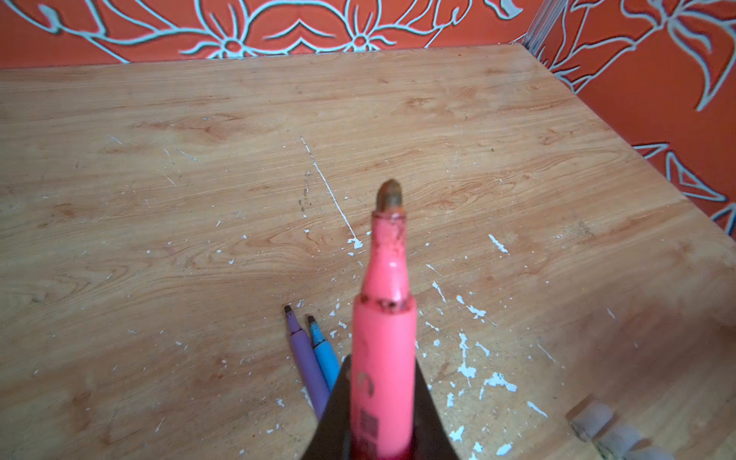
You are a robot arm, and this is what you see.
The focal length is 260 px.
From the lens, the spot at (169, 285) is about 24.1 centimeters away.
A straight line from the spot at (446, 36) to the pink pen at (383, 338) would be 67.5 centimeters long.
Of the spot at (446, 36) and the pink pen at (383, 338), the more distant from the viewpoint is the spot at (446, 36).
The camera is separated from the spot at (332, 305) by 25.3 centimeters.
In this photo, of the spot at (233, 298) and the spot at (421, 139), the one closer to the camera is the spot at (233, 298).
